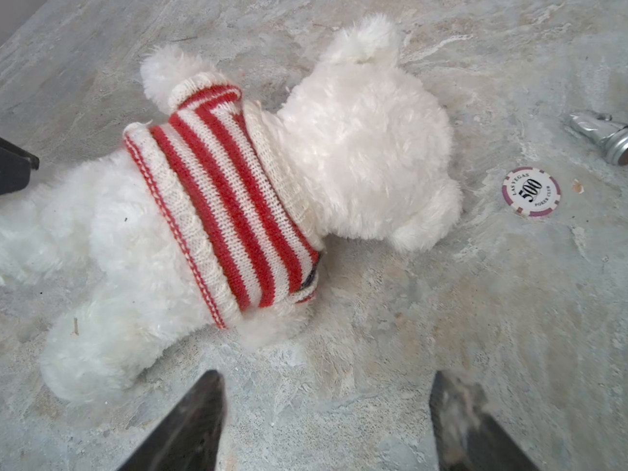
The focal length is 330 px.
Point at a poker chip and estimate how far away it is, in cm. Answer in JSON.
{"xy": [531, 191], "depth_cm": 25.5}
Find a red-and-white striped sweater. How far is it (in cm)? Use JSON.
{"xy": [226, 202], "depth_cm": 16.7}
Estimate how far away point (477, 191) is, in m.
0.265
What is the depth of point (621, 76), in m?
0.288
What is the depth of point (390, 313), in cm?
23.7
